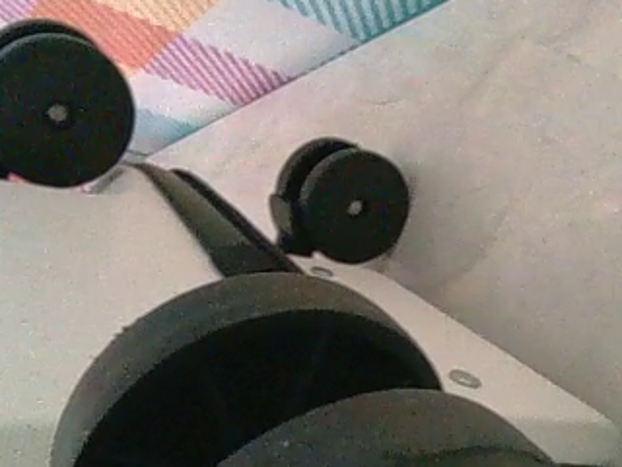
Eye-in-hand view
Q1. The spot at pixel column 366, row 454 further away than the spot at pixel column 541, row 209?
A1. No.

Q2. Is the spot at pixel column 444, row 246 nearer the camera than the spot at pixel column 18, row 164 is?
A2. No.

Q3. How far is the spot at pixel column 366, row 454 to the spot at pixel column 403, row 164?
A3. The distance is about 0.327 m.

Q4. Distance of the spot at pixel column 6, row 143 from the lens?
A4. Close to 0.295 m.

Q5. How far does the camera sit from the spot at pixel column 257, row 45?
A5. Its depth is about 0.520 m.

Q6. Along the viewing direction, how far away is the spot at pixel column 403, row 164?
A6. It's roughly 0.406 m from the lens.

